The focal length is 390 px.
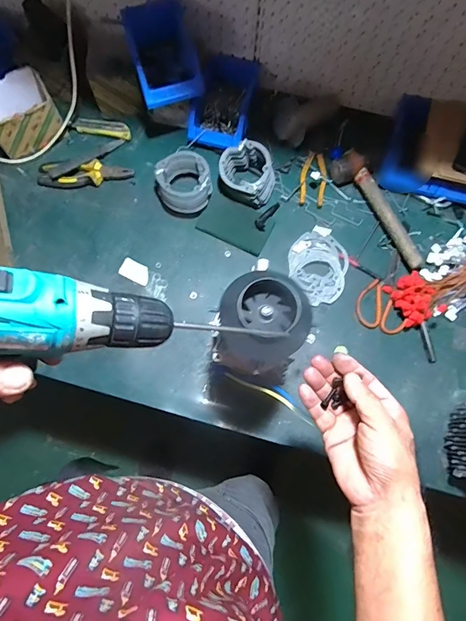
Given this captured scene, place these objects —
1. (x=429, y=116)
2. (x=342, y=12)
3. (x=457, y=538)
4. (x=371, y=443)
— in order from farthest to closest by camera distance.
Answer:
(x=457, y=538)
(x=429, y=116)
(x=342, y=12)
(x=371, y=443)

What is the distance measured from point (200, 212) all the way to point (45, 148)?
376 millimetres

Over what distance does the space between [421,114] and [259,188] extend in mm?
349

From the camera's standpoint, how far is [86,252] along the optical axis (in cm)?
81.9

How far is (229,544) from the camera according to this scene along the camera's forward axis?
0.390 metres

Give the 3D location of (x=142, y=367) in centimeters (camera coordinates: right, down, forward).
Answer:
(-17.2, 10.9, 73.9)

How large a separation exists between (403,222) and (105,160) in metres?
0.644

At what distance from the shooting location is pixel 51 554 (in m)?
0.247

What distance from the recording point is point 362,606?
0.332 metres

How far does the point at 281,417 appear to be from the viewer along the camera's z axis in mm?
714

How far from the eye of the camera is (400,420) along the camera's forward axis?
1.286ft

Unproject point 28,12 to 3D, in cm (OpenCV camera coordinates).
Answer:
(-41.8, -61.0, 82.0)

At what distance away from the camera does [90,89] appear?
2.741 ft

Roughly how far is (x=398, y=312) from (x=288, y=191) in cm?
33.5

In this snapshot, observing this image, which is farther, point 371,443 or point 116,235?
point 116,235

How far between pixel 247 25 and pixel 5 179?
59.9 centimetres

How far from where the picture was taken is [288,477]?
1.434m

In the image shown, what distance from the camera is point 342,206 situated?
2.742ft

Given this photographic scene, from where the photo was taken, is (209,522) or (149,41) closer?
(209,522)

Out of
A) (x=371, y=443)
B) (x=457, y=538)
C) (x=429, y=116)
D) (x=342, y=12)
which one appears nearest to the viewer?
(x=371, y=443)

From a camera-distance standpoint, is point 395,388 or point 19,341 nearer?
point 19,341

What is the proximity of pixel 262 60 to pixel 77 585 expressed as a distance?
0.933 metres

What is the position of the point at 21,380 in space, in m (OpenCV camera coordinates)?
(-0.143, 0.047, 0.259)
